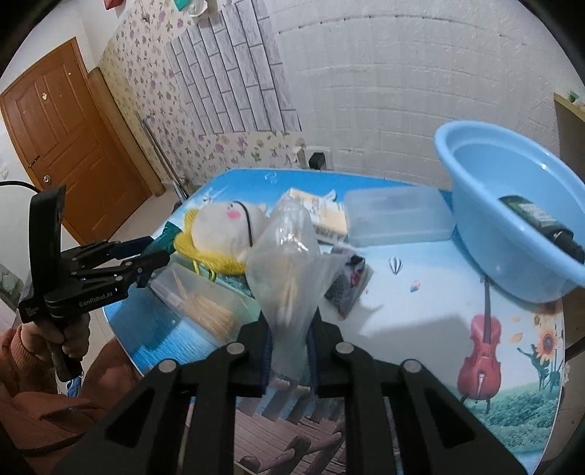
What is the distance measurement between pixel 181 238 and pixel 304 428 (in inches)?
7.59

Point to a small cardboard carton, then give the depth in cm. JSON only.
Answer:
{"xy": [322, 216], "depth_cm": 21.2}

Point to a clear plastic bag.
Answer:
(289, 263)

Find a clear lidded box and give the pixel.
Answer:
[395,216]

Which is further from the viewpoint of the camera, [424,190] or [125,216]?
[125,216]

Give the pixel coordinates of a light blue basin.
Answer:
(475, 205)

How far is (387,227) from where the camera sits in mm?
196

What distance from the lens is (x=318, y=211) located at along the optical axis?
0.215 m

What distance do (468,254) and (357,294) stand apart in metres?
0.131

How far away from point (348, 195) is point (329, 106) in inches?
22.97

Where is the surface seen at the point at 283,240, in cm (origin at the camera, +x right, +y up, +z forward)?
(-0.4, 0.3, 13.4)

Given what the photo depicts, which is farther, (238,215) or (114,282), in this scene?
(238,215)

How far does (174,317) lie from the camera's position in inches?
8.23

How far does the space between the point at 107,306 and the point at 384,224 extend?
38.2 centimetres

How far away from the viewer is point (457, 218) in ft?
0.566

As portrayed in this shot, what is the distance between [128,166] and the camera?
1570mm

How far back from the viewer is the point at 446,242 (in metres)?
0.194

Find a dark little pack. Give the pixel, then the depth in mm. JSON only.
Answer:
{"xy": [347, 285], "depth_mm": 165}

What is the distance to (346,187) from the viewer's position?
0.293 m

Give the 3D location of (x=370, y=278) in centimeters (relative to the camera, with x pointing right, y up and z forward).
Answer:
(7.2, -2.9, 19.1)

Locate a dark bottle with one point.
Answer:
[541,223]

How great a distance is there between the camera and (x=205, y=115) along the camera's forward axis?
93.3 centimetres
